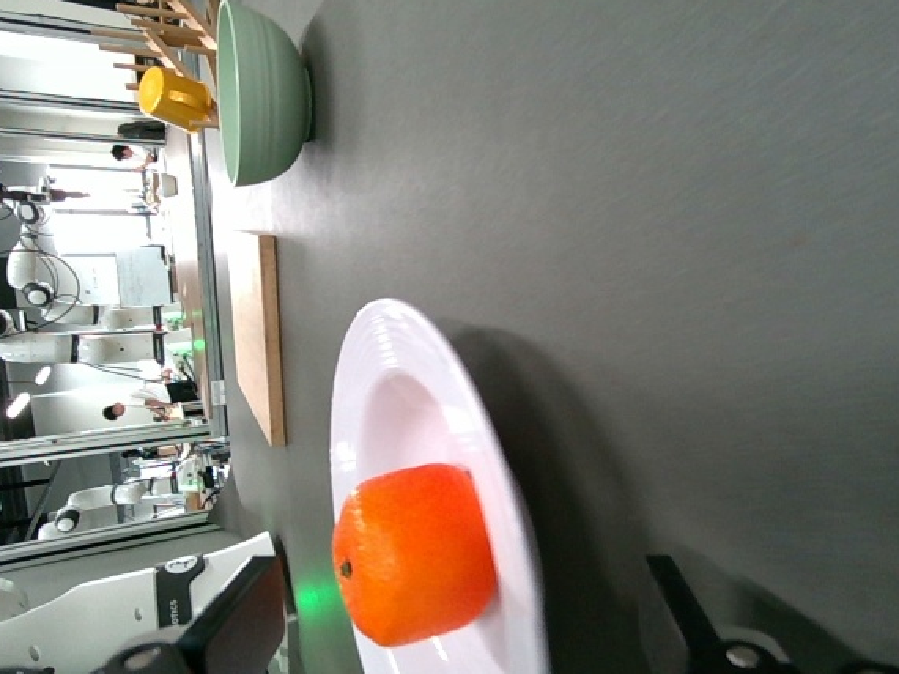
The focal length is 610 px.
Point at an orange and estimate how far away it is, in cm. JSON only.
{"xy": [410, 544], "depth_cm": 20.9}
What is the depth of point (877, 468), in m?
0.116
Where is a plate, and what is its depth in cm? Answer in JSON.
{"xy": [406, 405], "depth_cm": 28.1}
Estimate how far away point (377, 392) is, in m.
0.289
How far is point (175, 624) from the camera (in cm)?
70.5
